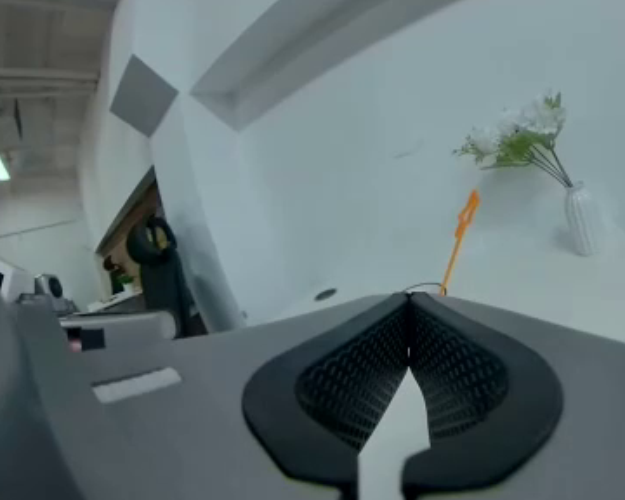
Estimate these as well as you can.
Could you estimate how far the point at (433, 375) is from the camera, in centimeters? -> 9
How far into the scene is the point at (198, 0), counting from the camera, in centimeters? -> 67
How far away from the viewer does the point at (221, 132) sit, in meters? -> 0.91
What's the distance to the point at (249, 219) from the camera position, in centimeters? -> 95
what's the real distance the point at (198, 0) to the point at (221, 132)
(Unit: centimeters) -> 48
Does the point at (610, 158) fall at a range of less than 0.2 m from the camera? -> no
